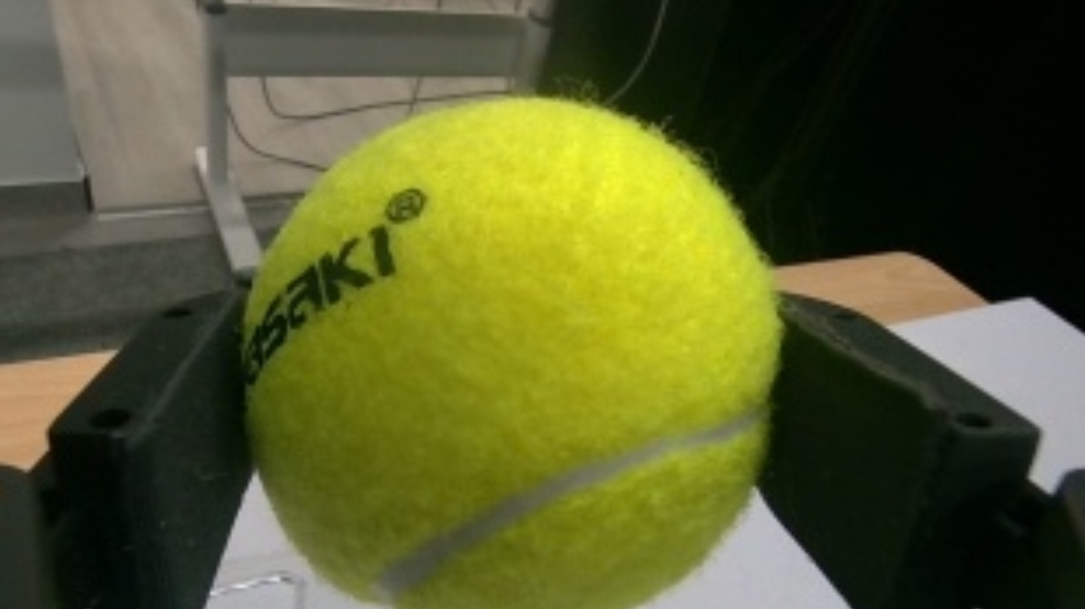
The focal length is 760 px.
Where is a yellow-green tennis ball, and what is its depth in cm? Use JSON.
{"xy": [505, 365], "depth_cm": 6.3}
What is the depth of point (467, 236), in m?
0.07
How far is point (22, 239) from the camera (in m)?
1.55
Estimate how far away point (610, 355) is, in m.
0.06
